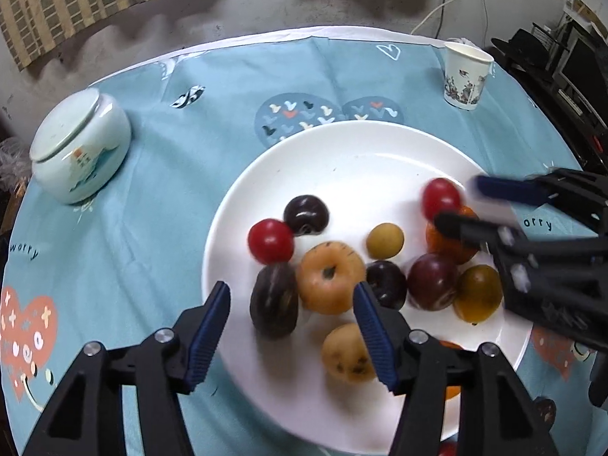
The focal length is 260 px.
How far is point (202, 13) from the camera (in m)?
0.625
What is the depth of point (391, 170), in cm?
21.7
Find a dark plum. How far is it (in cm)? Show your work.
Position in the image: (273, 305)
Edge pixels: (250, 301), (299, 301)
Size in pixels = 299 - 250 = 49 px
Physical size ≈ 2.7 cm
Distance from the camera = focal length · physical size / size in pixels = 260 · 2.7 / 49 = 14.3 cm
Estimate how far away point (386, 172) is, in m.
0.216
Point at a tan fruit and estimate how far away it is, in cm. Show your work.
Position in the image: (329, 283)
Edge pixels: (312, 311), (345, 243)
Size in pixels = √((345 - 312)² + (311 - 243)²) = 76 px
Physical size ≈ 4.6 cm
Distance from the camera = focal length · physical size / size in pixels = 260 · 4.6 / 76 = 15.7 cm
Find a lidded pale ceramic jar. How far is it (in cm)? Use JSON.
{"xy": [79, 149], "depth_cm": 18.1}
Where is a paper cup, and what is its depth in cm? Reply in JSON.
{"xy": [466, 78], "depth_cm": 23.6}
